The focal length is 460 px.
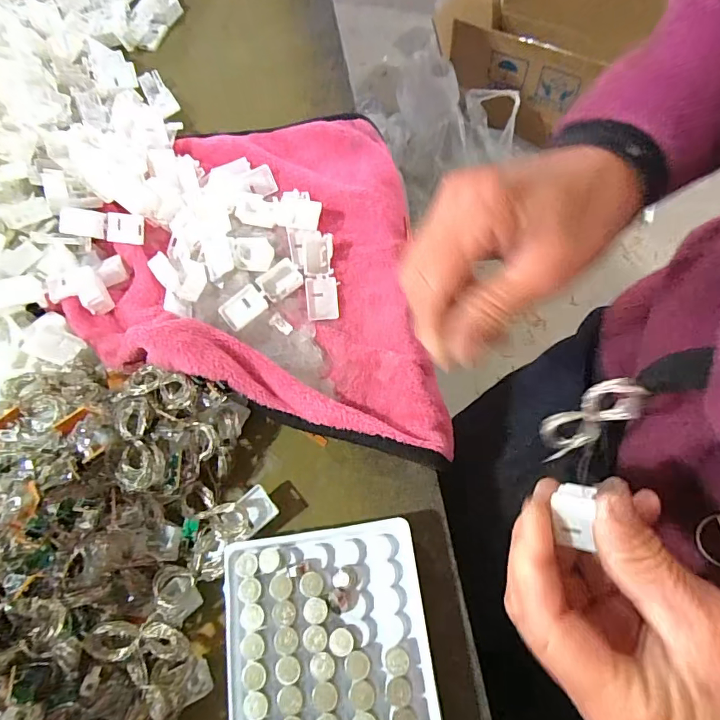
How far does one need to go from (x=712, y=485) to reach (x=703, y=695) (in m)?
0.136

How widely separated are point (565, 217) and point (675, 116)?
0.236 feet

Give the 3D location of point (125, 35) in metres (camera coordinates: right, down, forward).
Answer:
(-0.204, -0.281, 0.403)

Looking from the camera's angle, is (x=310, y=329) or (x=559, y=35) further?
(x=559, y=35)

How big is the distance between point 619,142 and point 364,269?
5.99 inches

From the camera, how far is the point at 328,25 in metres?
0.400

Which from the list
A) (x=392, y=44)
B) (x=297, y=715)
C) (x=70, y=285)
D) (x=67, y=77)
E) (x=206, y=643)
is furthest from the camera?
(x=392, y=44)

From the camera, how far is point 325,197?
1.058 feet

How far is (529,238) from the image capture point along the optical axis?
8.24 inches

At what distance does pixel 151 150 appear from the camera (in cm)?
33.0

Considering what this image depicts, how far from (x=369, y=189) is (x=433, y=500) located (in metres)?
0.211

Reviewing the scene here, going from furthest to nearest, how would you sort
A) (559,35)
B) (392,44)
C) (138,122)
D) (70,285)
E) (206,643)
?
(392,44) → (559,35) → (138,122) → (70,285) → (206,643)

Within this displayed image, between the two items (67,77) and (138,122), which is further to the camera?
(67,77)

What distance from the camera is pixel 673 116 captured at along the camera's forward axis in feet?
0.697

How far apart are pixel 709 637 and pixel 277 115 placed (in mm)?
401

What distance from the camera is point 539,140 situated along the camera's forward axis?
0.994m

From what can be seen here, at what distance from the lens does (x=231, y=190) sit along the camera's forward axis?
32.4cm

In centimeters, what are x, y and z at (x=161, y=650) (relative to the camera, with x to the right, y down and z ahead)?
(-9.3, 13.6, 21.7)

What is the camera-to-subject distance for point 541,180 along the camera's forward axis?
0.207 meters

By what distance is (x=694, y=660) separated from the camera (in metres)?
0.167

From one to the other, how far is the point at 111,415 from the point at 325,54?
329mm

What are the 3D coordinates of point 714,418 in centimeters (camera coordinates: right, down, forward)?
(17.0, 2.8, 22.3)
